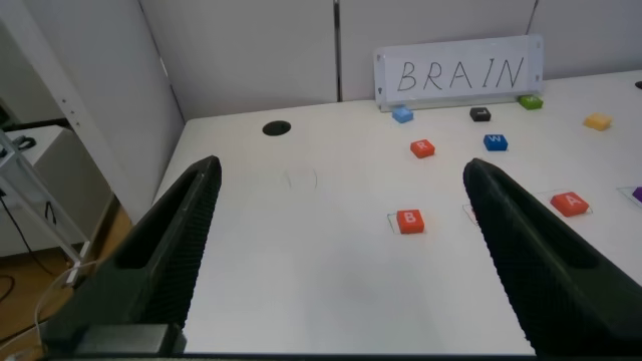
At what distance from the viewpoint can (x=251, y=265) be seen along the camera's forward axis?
41.4 centimetres

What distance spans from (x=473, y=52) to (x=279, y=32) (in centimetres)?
39.9

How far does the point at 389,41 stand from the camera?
65.7 centimetres

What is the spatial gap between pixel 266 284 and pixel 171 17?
522 mm

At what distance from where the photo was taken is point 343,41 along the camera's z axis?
0.648 m

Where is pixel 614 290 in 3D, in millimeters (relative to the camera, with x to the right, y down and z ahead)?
(64, 24, 69)

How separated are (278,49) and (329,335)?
53.4cm

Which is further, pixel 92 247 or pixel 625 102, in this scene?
pixel 92 247

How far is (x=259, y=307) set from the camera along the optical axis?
0.369 metres

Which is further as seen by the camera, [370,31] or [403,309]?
[370,31]

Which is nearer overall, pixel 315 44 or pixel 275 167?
pixel 275 167

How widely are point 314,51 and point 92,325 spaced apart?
2.171 feet

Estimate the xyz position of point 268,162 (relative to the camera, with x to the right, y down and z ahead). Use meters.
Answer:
(-0.083, -0.030, 0.578)

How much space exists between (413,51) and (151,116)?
0.521 meters

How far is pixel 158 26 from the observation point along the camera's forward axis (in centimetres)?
60.8

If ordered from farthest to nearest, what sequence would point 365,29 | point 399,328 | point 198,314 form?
point 365,29 > point 198,314 > point 399,328

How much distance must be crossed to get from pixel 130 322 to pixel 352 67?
0.682m

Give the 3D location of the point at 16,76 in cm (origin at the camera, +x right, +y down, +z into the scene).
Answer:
(-177.9, -61.4, 191.4)

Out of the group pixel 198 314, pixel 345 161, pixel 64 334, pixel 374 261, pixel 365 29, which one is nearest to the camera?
pixel 64 334

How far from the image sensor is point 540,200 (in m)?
0.462

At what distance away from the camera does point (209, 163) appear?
114 millimetres

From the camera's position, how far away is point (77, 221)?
4.187ft

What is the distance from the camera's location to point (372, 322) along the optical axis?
347 millimetres
